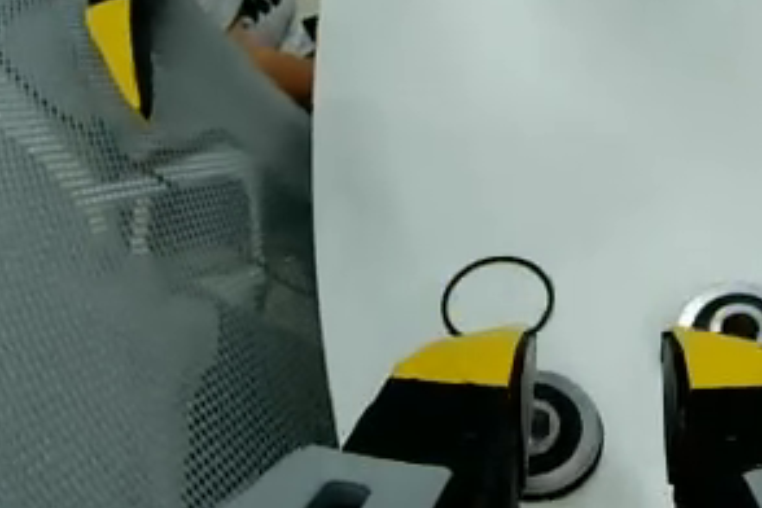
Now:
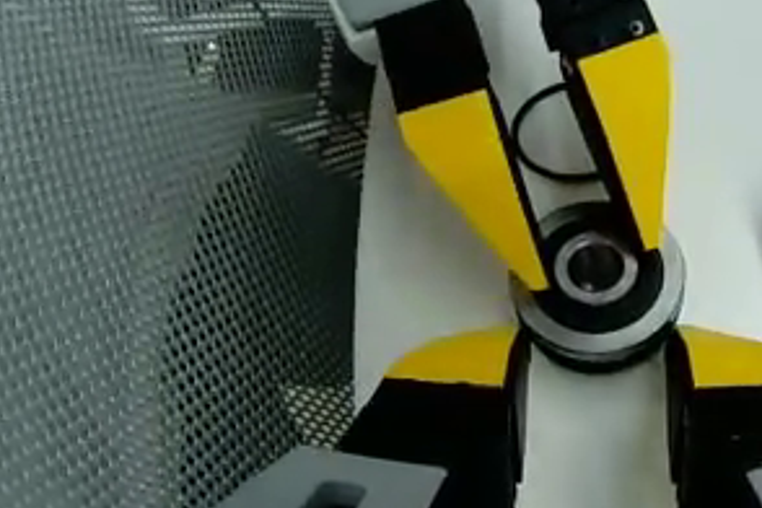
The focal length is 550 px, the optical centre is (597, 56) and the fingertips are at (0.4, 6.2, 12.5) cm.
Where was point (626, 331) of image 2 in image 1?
[560, 470]
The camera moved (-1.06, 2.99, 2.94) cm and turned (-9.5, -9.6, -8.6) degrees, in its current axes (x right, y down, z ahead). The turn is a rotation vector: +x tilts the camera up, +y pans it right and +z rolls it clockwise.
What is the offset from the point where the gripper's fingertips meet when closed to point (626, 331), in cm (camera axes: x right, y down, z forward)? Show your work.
Same point in image 1: (560, 470)
Lens distortion: too large to triangulate
Depth ~ 11.1 cm
Right of the camera ~ 0.6 cm
Down from the camera ~ 6.1 cm
Offset = (right, down, depth) - fingertips = (0.6, 6.1, 11.1) - (0.4, 6.2, 12.5) = (0.2, -0.1, -1.4) cm
Between the fingers? yes
